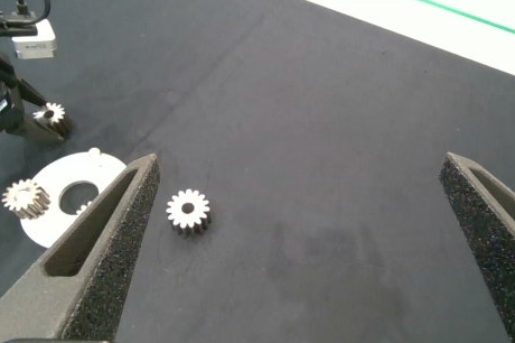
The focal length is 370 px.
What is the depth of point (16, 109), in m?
0.414
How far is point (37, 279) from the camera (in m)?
0.075
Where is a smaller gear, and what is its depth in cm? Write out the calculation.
Location: (27, 200)
Endpoints: (10, 186), (43, 212)
Span in pixels = √((43 − 10)² + (212 − 186)²) = 42 px
Actual span ≈ 4.8 cm
Depth = focal length × actual span / span in pixels = 370 × 4.8 / 42 = 42.3 cm
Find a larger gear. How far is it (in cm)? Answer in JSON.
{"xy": [49, 116], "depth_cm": 49.8}
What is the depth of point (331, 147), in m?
0.531
